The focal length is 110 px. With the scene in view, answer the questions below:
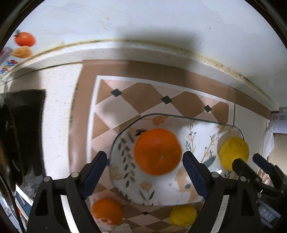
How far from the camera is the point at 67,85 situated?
6.59 inches

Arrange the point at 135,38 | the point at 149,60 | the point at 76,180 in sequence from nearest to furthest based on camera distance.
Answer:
1. the point at 76,180
2. the point at 135,38
3. the point at 149,60

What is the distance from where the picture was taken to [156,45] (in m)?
0.132

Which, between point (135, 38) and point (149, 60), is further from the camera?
point (149, 60)

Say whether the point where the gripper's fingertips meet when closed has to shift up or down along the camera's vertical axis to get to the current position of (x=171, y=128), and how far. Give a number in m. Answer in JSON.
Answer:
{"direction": "up", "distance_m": 0.024}

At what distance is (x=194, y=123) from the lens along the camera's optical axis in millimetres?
157

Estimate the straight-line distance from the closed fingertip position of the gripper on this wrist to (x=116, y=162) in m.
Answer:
0.054

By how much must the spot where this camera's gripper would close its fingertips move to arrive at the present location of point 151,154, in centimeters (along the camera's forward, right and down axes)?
(-1.0, 0.8, 0.3)

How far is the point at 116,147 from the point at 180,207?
0.585 feet

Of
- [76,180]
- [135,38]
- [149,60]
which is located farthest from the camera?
[149,60]

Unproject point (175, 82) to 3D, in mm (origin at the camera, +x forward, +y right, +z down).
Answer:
(177, 55, -69)

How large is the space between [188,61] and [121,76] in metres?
0.113

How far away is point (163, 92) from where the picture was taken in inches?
6.98

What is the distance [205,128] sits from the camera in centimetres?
16.4

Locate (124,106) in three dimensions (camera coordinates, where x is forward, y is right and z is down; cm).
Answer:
(17.4, -3.2, -2.5)

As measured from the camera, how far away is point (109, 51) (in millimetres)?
141

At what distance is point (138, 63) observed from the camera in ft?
0.563

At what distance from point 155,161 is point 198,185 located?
0.192 feet

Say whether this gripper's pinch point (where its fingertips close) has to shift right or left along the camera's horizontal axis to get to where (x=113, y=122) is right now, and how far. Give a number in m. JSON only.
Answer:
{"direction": "left", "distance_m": 0.051}

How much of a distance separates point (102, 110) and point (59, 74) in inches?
5.34

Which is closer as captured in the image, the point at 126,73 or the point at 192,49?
the point at 192,49

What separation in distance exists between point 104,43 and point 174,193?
28.2 cm

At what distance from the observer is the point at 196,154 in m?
0.175

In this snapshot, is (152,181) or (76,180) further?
(152,181)

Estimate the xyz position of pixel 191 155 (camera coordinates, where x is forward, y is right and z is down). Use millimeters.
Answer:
(99, 47, 34)

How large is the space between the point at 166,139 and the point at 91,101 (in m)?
0.136

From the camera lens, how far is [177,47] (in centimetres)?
13.2
